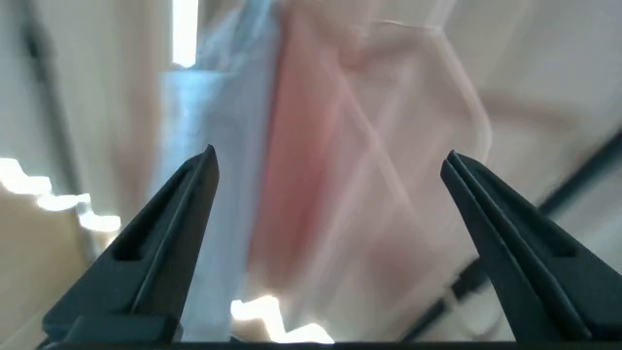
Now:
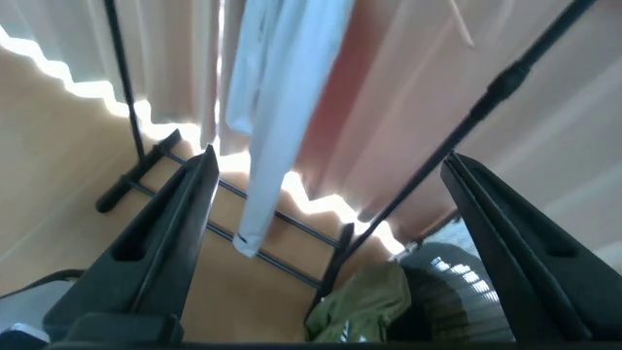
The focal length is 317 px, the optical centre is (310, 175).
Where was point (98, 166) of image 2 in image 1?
[54, 296]
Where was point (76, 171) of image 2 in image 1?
[26, 304]
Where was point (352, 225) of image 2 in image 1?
out of view
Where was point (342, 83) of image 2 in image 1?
[315, 229]
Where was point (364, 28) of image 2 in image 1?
[334, 185]
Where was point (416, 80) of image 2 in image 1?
[392, 233]
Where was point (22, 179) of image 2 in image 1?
out of view
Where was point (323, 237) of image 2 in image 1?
out of view
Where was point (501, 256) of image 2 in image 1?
on the gripper
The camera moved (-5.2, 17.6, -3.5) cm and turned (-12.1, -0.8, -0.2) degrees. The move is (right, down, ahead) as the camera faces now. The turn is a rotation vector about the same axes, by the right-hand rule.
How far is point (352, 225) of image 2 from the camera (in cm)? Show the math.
In image 1: out of view, so can't triangulate
Depth ~ 109.3 cm
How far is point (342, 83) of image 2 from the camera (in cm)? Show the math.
In image 1: (315, 229)
Lens distortion: small
With the camera's turn undone = (315, 229) rotated by (12.1, 0.8, 0.2) degrees = (319, 162)
Parallax in y = 162 - 83 = 79 px
Pixels from centre = 162 - 175 = -13 px
Depth = (focal length * move down - pixels from centre * move ahead) / parallax = (317 * 17.6 - (-13) * (-3.5)) / 79 = (5579.2 - 45.5) / 79 = 5533.7 / 79 = 70.0 cm
